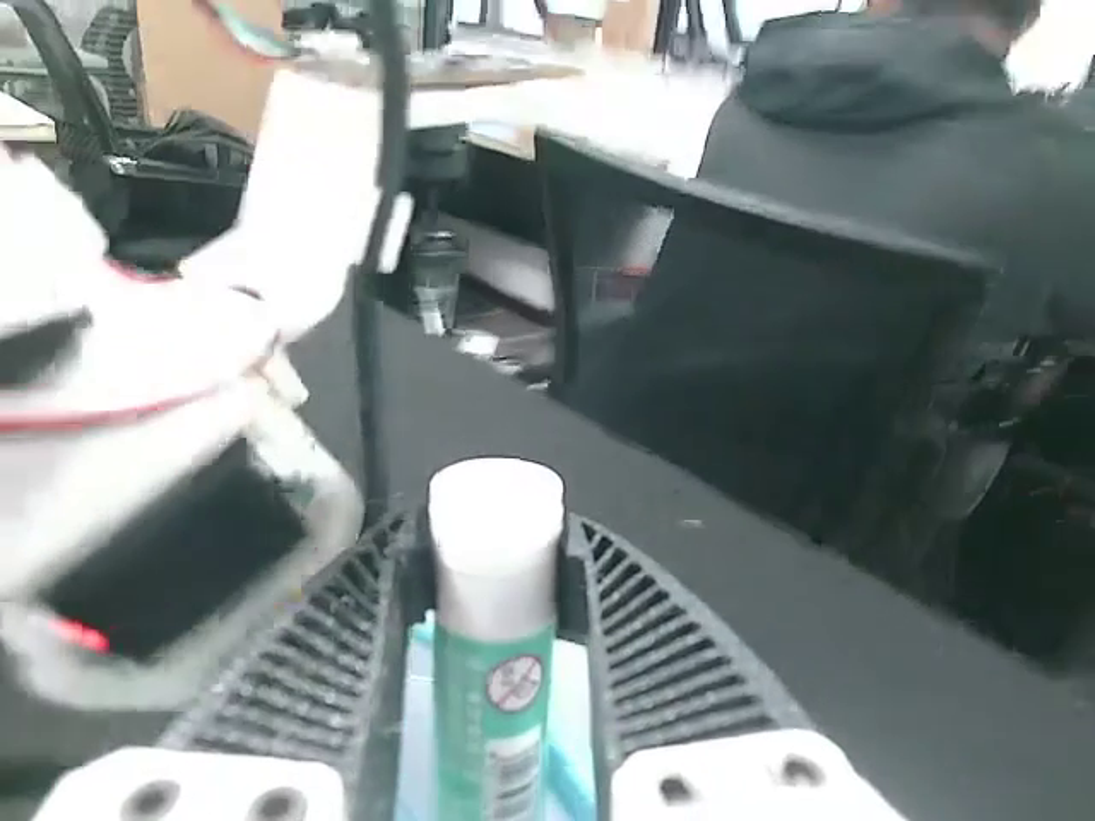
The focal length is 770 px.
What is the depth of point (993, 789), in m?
0.318
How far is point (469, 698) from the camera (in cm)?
13.3
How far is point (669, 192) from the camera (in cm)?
67.9
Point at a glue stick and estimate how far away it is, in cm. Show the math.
Pixel: (497, 508)
Endpoints: (435, 639), (553, 639)
Size in the image = 553 − 435 = 118 px
Real size ≈ 2.0 cm
Depth = focal length × real size / size in the image = 770 × 2.0 / 118 = 13.1 cm
